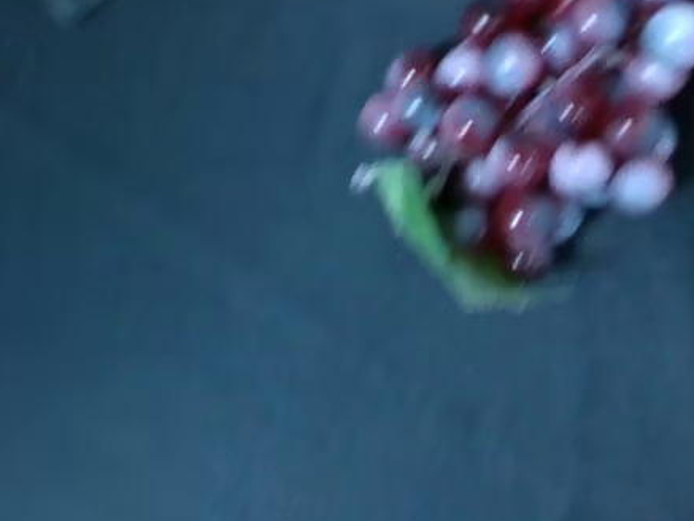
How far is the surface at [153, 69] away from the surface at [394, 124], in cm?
Straight line: 11.3 cm.

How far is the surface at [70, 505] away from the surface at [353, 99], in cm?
Straight line: 19.7 cm.

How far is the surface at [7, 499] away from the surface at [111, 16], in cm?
Straight line: 20.2 cm.

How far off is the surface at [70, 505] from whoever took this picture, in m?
Maybe 0.386 m.

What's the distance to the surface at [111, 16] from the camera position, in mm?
391 mm.

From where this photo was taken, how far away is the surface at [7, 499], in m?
It's roughly 0.393 m from the lens.

